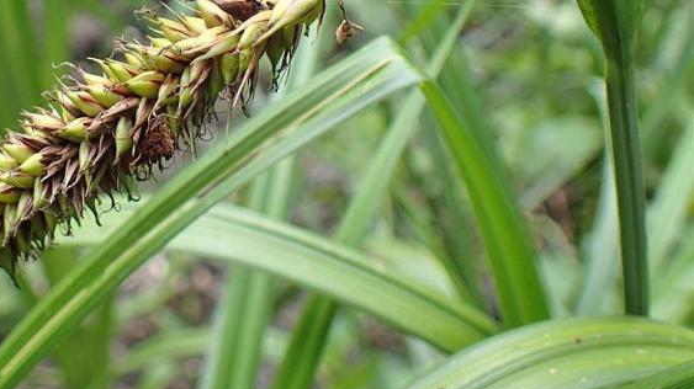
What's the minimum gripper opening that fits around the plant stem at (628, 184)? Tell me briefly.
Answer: Around 0.1 inches, I'd say.
